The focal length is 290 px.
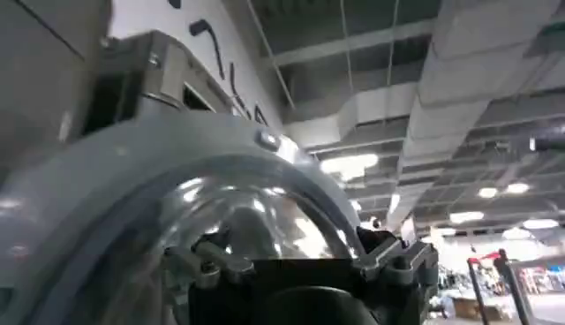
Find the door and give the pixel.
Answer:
[106, 177]

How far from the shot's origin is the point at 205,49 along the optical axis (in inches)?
105.58

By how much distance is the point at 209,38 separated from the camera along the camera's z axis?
2.806 m

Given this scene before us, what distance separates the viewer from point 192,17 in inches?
98.88

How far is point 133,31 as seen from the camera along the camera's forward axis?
5.832ft

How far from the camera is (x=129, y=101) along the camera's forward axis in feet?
1.286

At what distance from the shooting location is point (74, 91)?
1.051 feet

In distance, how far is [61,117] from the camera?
0.302m
